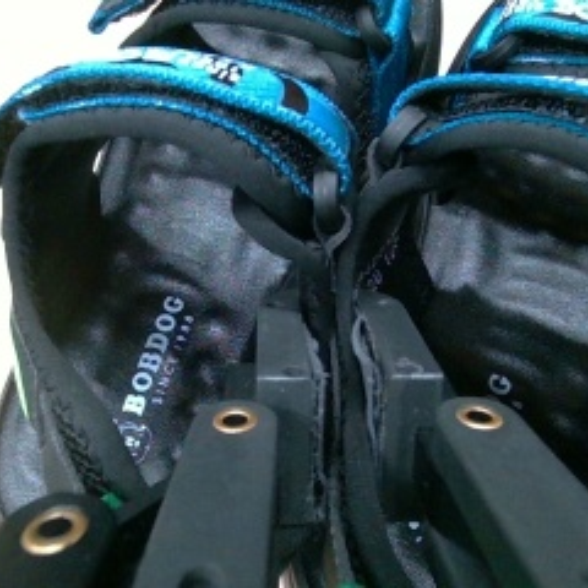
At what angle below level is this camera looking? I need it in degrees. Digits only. 64
